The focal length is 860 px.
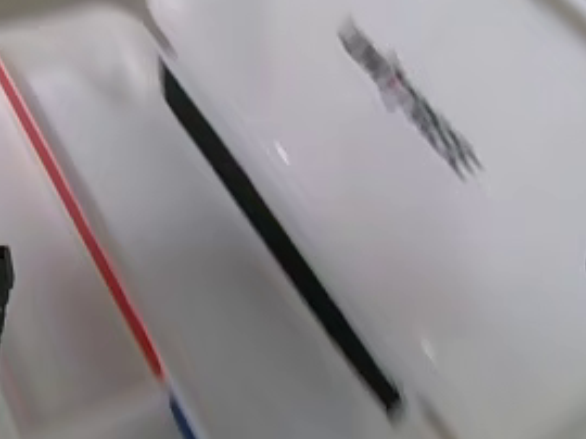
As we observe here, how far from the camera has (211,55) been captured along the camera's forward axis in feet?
0.878

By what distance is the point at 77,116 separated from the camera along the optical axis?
27.2 cm

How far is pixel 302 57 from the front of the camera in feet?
0.803

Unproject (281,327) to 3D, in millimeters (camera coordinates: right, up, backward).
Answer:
(-3, -28, -229)

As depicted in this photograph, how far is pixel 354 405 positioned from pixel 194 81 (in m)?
0.113

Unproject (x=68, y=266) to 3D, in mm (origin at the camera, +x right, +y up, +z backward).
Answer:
(-62, -13, -233)

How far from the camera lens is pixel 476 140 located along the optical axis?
205 mm

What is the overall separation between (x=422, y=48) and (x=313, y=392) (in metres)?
0.090

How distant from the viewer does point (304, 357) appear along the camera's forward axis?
0.224 meters

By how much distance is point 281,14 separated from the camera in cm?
25.2

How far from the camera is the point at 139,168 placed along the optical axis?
26.1cm

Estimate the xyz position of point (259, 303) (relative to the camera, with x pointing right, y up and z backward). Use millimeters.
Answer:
(-9, -23, -233)

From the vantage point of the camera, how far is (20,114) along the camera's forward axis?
0.866ft

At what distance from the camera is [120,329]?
223 millimetres
